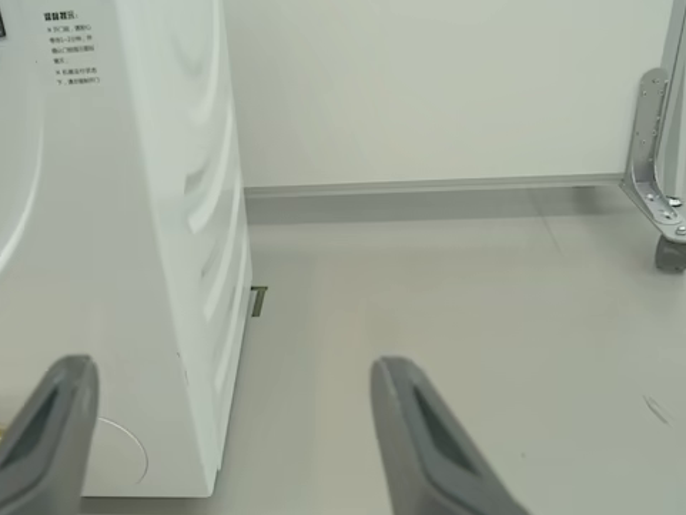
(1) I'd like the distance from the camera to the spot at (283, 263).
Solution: 110.6 centimeters
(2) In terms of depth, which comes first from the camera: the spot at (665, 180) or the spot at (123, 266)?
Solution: the spot at (123, 266)
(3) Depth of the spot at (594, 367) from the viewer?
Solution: 84.9 centimeters
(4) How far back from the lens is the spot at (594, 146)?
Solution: 114.8 centimeters
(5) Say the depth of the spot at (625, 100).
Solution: 112.0 centimeters
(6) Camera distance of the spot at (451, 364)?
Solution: 85.6 centimeters
